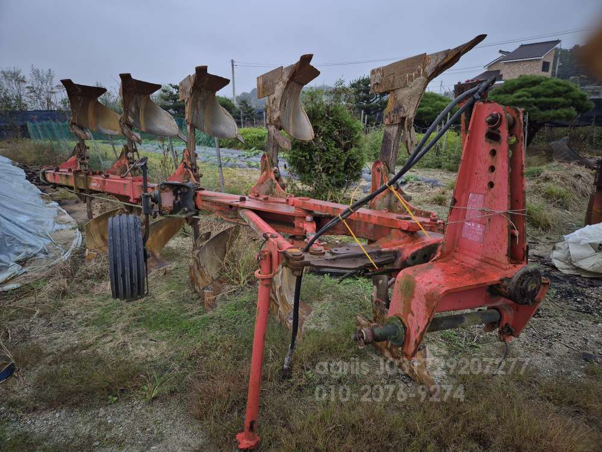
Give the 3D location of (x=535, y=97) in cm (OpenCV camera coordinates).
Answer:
(1125, -617, 1683)

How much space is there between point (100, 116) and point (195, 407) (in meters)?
4.85

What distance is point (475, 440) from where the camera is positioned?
221 centimetres

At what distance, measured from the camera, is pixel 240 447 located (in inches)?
84.3

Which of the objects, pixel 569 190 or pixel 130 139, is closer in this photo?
pixel 130 139

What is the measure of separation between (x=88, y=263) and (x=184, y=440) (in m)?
3.64

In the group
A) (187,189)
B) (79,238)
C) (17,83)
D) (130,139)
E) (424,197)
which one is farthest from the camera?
(17,83)

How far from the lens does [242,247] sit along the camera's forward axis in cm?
491

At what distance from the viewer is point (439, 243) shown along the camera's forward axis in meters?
1.97

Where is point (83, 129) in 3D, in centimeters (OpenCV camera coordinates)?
(-330, -146, 532)

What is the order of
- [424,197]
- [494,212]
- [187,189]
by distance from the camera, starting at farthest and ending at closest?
[424,197], [187,189], [494,212]

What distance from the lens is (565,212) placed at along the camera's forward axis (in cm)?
795

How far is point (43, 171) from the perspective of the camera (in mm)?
5625

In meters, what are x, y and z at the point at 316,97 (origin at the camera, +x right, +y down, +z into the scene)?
(0.30, -2.54, 6.94)

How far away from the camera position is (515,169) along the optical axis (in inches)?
62.6

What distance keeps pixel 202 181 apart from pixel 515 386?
27.4 ft

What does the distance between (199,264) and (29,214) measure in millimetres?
4126

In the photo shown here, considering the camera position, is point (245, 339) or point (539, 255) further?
point (539, 255)

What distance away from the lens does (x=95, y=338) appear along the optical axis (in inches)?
132

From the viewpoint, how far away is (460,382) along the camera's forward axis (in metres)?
2.72

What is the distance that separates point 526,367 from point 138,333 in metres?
3.51

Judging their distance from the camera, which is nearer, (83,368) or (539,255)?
(83,368)

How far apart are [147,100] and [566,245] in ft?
20.0
